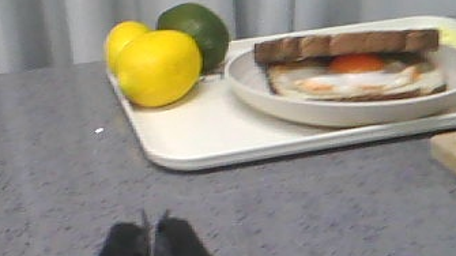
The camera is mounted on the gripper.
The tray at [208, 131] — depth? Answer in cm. 52.0 cm.
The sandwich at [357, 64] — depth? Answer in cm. 53.7 cm.
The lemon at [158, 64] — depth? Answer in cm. 55.2 cm.
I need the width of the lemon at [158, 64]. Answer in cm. 7.4 cm.
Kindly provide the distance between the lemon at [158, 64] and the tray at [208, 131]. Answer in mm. 74 mm.
